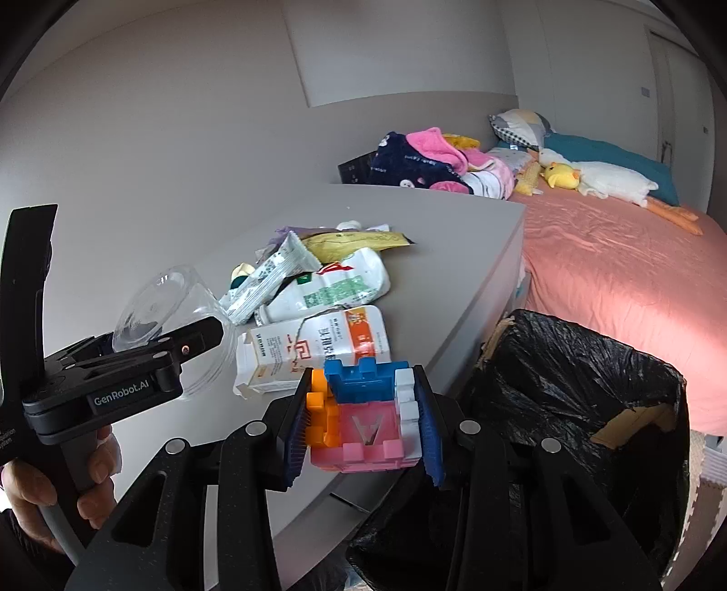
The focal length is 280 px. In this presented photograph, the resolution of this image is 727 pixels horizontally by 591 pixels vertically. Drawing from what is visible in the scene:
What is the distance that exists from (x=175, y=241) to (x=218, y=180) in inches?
5.91

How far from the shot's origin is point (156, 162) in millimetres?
355

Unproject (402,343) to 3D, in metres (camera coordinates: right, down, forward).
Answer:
(0.034, 0.033, 0.245)

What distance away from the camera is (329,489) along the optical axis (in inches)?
6.46

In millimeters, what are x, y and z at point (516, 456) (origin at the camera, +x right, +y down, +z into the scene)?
(45, 44, 65)

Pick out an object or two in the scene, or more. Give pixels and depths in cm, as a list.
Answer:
- desk (447, 250): 33.9 cm
- colourful block toy (364, 409): 10.9 cm

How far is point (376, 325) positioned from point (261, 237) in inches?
14.66

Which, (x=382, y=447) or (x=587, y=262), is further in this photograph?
(x=587, y=262)

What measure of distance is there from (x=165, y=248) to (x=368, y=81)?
0.724 m

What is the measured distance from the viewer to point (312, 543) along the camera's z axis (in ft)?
0.575

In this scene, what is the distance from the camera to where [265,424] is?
0.077 m

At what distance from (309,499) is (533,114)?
7.491ft

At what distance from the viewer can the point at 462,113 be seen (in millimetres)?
1109

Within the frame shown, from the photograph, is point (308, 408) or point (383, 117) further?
point (383, 117)

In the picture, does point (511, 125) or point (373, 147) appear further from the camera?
point (511, 125)

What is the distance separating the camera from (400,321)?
26.4 cm

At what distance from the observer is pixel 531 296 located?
0.767 m

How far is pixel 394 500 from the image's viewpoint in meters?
0.211
